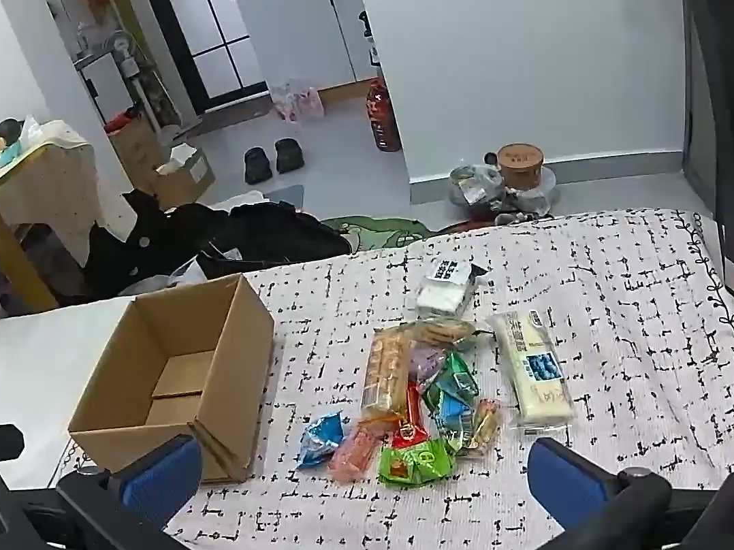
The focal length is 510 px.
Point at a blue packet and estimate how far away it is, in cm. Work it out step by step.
Location: (321, 439)
Opposite edges: (318, 464), (325, 417)
Apparent span = √((325 − 318)² + (464 − 417)²) = 48 px
Physical span ≈ 4.3 cm
Distance from the camera = focal length × physical span / apparent span = 510 × 4.3 / 48 = 45.7 cm
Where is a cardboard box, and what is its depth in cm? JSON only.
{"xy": [184, 362], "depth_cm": 59.8}
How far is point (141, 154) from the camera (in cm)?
199.2
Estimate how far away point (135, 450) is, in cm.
41.6
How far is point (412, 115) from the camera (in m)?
1.474
